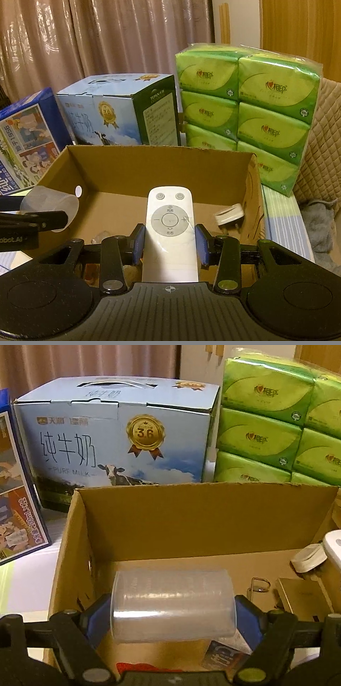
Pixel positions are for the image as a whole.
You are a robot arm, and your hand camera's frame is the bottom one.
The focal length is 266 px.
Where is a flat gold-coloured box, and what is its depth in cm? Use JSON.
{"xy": [302, 597], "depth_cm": 30.1}
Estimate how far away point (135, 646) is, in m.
0.280
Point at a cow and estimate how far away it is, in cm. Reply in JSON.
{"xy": [112, 475], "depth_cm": 33.8}
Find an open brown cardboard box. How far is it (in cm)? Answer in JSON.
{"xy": [203, 509], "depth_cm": 30.0}
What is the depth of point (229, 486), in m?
0.280
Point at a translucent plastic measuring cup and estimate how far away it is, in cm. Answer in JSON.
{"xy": [172, 606], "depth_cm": 13.6}
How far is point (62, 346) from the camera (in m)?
0.861
